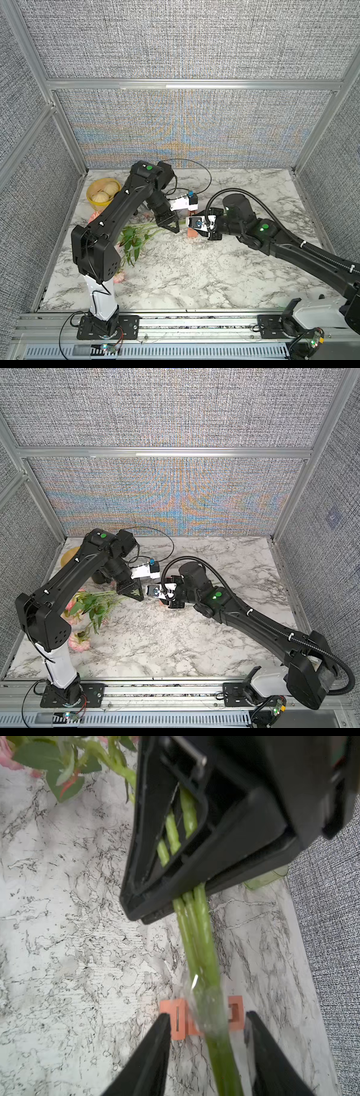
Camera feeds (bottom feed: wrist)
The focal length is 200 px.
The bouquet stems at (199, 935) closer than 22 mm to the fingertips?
No
